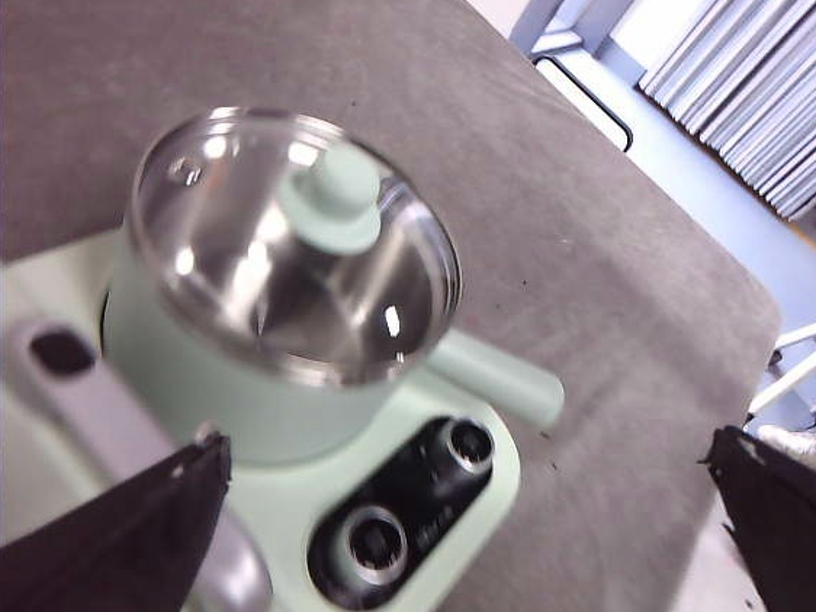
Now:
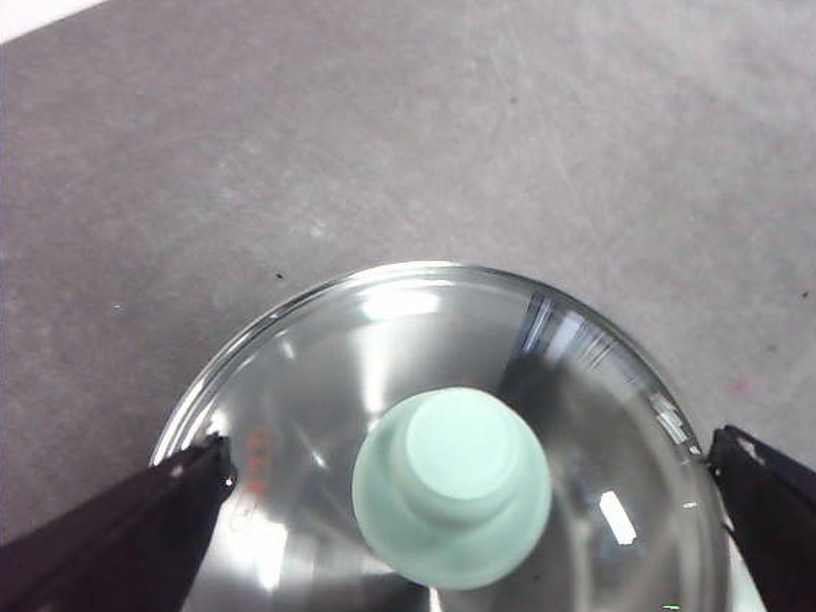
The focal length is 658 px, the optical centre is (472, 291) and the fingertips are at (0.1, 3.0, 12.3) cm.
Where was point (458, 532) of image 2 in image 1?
[335, 218]
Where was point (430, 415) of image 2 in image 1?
[338, 154]
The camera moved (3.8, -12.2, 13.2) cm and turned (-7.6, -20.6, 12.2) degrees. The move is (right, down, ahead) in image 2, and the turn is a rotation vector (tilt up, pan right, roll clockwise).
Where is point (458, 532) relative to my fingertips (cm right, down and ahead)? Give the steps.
Match in image 1: (335, 218)
Lens distortion: small
Without the rotation = (335, 218) rotated by (7.6, 20.6, -12.2) degrees = (550, 135)
Disparity in y = 135 - 532 = -397 px
Pixels from centre = 135 - 291 = -156 px
Depth = (focal length * move down - pixels from centre * move ahead) / disparity = (658 * (-12.2) - (-156) * 13.2) / (-397) = (-8027.6 - (-2059.2)) / (-397) = -5968.4 / (-397) = 15.0 cm
Right of the camera = (x - centre x) * depth / focal length = (458 - 472) * 15.0 / 658 = -0.3 cm
Down from the camera = (y - centre y) * depth / focal length = (532 - 291) * 15.0 / 658 = 5.5 cm
Offset = (right, down, depth) - fingertips = (-0.3, 5.5, 15.0) - (0.1, 3.0, 12.3) = (-0.4, 2.5, 2.7) cm
Would the fingertips close on that exact spot? no
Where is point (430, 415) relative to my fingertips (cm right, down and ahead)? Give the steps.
Match in image 1: (338, 154)
Lens distortion: small
Without the rotation = (338, 154) rotated by (7.6, 20.6, -12.2) degrees = (539, 70)
Disparity in y = 70 - 415 = -345 px
Pixels from centre = 70 - 291 = -221 px
Depth = (focal length * move down - pixels from centre * move ahead) / disparity = (658 * (-12.2) - (-221) * 13.2) / (-345) = (-8027.6 - (-2917.2)) / (-345) = -5110.4 / (-345) = 14.8 cm
Right of the camera = (x - centre x) * depth / focal length = (430 - 472) * 14.8 / 658 = -0.9 cm
Down from the camera = (y - centre y) * depth / focal length = (415 - 291) * 14.8 / 658 = 2.8 cm
Offset = (right, down, depth) - fingertips = (-0.9, 2.8, 14.8) - (0.1, 3.0, 12.3) = (-1.0, -0.2, 2.5) cm
Would the fingertips close on that exact spot? no
